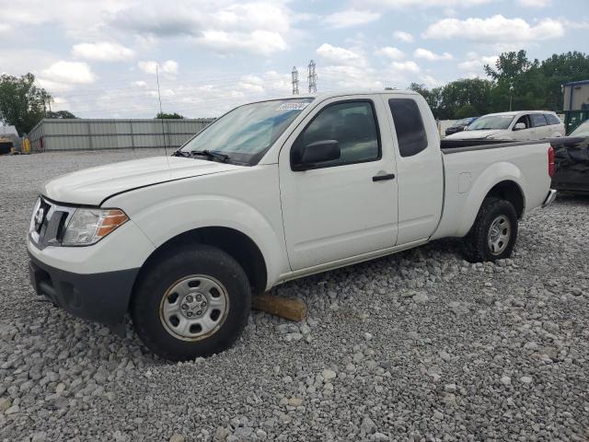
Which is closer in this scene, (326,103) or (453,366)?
(453,366)

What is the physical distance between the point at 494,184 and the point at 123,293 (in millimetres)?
3797

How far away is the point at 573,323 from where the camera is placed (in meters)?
3.84

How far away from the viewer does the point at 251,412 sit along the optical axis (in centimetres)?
284

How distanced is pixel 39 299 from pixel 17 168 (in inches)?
783

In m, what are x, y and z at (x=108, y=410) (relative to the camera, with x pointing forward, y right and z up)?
(2.88, -1.07, -1.09)

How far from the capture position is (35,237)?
137 inches

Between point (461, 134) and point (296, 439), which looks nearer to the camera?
point (296, 439)

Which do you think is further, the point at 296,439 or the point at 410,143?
the point at 410,143

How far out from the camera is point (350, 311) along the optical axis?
418 centimetres

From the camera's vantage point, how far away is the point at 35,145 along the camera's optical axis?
1597 inches

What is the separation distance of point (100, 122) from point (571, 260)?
37588mm

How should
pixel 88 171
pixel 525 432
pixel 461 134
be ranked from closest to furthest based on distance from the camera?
1. pixel 525 432
2. pixel 88 171
3. pixel 461 134

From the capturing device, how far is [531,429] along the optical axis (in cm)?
262

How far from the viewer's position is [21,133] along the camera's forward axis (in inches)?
3049

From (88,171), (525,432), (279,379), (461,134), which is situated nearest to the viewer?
(525,432)

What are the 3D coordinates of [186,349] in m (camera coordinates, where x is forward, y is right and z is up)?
(3.30, -0.71, -0.85)

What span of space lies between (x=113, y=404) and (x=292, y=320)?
1.52 meters

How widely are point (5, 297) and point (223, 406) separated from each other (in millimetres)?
2838

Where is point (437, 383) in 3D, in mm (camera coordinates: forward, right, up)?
(3062, 874, -992)

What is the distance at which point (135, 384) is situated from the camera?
314 cm

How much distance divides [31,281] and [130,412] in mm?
1299

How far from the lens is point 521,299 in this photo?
4305 mm
